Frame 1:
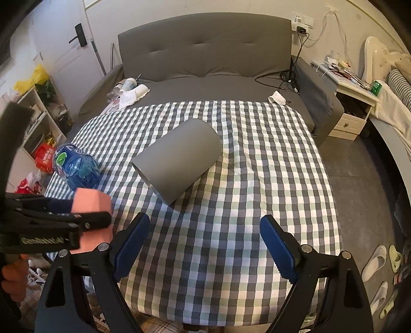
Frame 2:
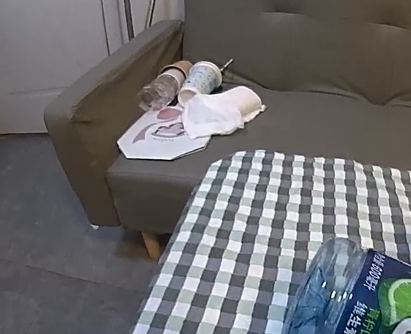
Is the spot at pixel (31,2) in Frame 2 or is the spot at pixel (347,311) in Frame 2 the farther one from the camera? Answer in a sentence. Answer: Given the spot at pixel (31,2) in Frame 2 and the spot at pixel (347,311) in Frame 2, the farther one from the lens is the spot at pixel (31,2) in Frame 2.
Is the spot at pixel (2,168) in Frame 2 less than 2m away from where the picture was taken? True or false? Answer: true
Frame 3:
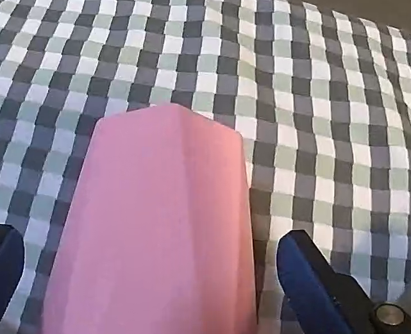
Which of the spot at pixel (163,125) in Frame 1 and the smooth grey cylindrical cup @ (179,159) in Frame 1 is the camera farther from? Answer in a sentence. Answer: When the spot at pixel (163,125) in Frame 1 and the smooth grey cylindrical cup @ (179,159) in Frame 1 are compared by camera distance, the farther is the spot at pixel (163,125) in Frame 1.
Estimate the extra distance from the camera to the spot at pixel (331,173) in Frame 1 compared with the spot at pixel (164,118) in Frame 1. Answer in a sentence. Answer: The range offset of the spot at pixel (331,173) in Frame 1 beyond the spot at pixel (164,118) in Frame 1 is 0.436m.
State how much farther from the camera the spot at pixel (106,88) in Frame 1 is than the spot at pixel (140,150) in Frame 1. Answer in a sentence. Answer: The depth of the spot at pixel (106,88) in Frame 1 minus the depth of the spot at pixel (140,150) in Frame 1 comes out to 0.524m.
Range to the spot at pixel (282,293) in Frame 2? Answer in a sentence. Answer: From where the picture was taken, the spot at pixel (282,293) in Frame 2 is about 0.210m away.
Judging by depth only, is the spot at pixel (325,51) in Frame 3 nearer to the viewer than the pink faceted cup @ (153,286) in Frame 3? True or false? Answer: false
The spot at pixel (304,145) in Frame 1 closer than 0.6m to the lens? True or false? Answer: true
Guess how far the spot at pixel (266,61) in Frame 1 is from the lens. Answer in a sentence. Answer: The range from the camera to the spot at pixel (266,61) in Frame 1 is 0.751m.
